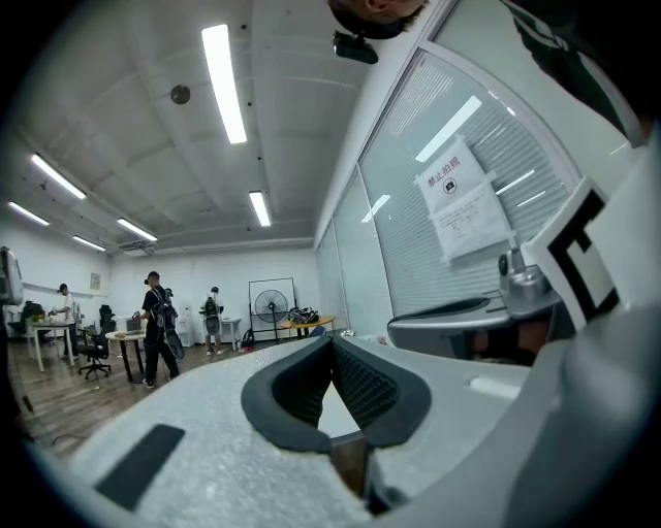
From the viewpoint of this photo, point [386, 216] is 110.7 cm away.
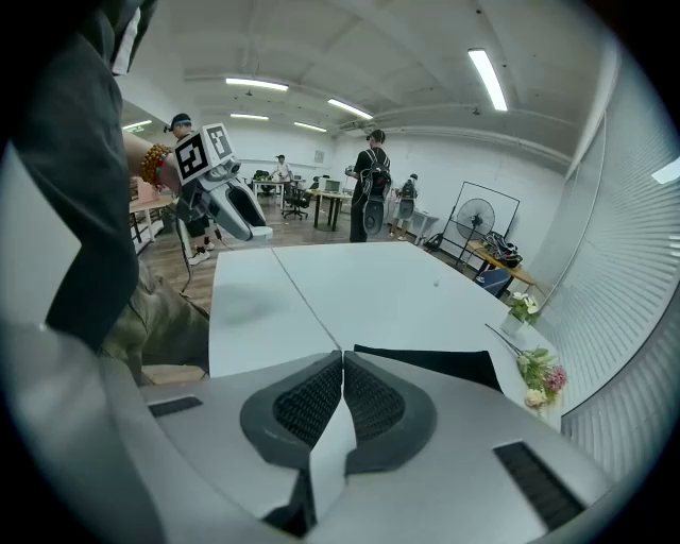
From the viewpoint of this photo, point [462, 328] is 39.1 cm away.
